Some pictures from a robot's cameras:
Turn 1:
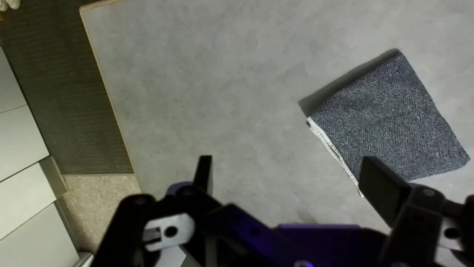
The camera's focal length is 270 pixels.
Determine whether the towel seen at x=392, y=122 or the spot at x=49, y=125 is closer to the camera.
It looks like the towel seen at x=392, y=122 is nearer.

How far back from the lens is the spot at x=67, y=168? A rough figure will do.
188 cm from the camera.

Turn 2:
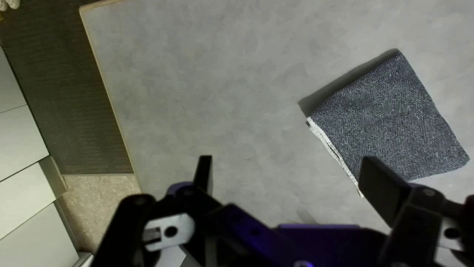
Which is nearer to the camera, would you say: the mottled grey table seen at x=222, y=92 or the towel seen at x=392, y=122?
The closer one is the towel.

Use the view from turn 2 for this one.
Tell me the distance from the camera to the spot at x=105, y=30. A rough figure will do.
The camera is 64 cm from the spot at x=105, y=30.

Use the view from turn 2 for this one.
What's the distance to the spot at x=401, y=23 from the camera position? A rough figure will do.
Close to 50 cm.

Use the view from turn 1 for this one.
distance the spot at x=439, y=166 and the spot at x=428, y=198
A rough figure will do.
~54 cm

